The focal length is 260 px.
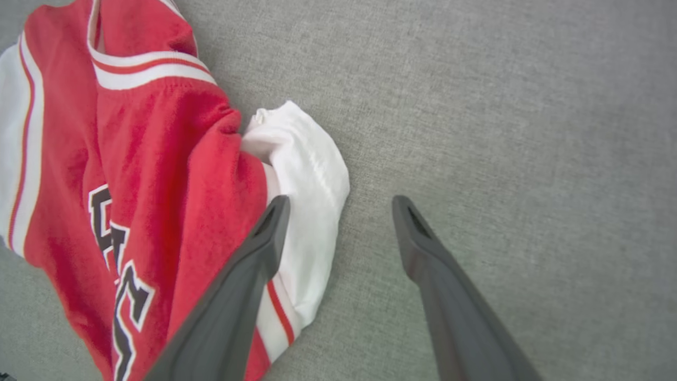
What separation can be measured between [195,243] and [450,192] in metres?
0.122

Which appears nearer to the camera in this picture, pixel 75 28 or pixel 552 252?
pixel 552 252

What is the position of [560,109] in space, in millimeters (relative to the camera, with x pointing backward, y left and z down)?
(-138, -124, -43)

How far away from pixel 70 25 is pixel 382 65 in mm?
200

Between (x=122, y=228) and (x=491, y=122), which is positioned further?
(x=491, y=122)

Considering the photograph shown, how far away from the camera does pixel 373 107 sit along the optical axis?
14.4 cm

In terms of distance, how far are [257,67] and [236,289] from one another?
5.25 inches

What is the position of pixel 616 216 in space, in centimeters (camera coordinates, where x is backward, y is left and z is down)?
(-12.6, -14.6, 1.5)

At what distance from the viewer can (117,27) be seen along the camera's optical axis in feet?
0.403

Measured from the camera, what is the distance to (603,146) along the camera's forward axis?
5.22 inches

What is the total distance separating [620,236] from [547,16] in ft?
0.437

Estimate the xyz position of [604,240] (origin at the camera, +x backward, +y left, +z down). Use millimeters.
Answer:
(-125, -137, 27)

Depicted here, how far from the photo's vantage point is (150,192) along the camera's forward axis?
0.357ft

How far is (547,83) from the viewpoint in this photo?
0.141 m

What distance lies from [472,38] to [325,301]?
0.170 metres

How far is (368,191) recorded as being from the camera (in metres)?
0.136

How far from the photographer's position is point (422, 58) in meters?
0.148

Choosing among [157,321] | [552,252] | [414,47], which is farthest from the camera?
[414,47]

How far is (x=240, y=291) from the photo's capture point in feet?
0.223

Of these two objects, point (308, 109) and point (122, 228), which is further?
point (308, 109)

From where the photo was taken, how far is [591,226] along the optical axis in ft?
0.415

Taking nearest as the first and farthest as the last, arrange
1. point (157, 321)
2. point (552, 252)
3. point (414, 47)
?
point (157, 321)
point (552, 252)
point (414, 47)

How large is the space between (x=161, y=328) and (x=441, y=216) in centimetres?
13.8
